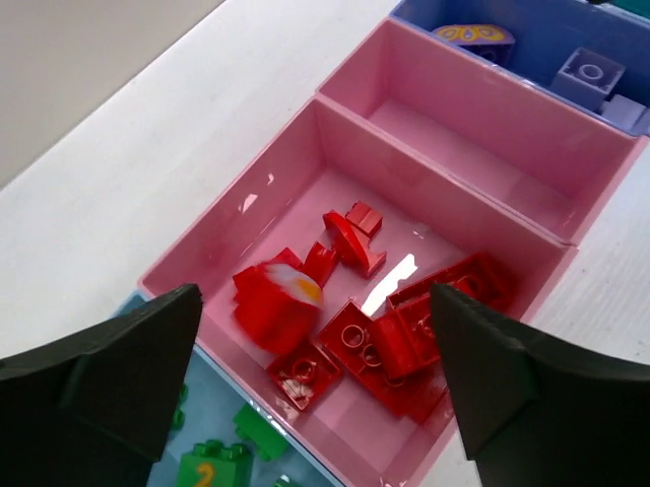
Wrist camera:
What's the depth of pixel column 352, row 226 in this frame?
That's 0.260 meters.
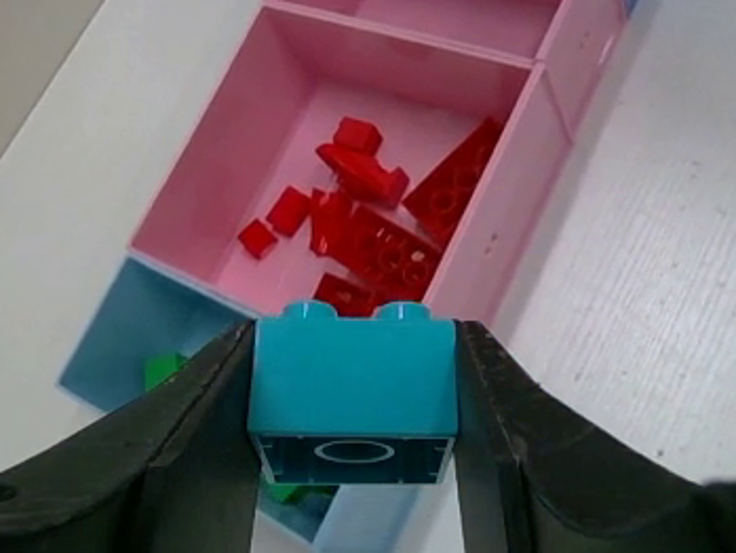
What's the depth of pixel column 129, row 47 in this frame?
That's 0.571 meters.
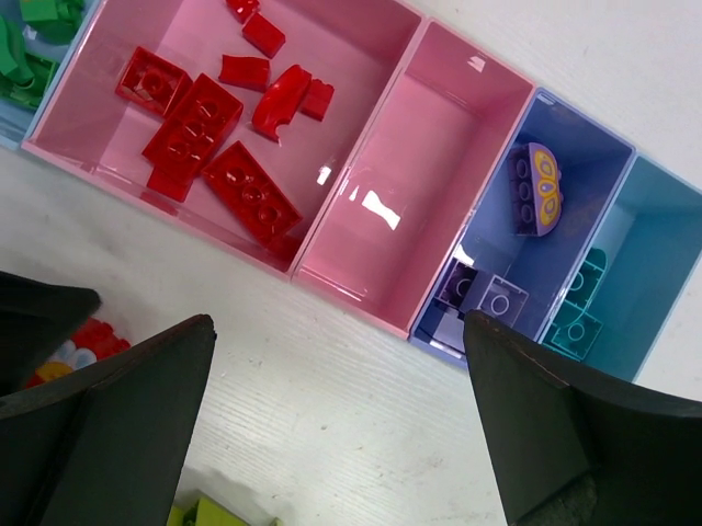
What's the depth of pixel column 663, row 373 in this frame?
That's 0.358 meters.
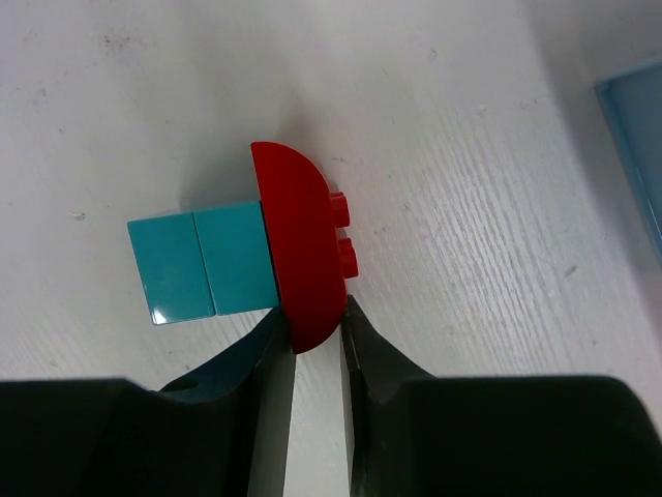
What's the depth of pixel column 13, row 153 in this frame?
That's 0.150 meters.
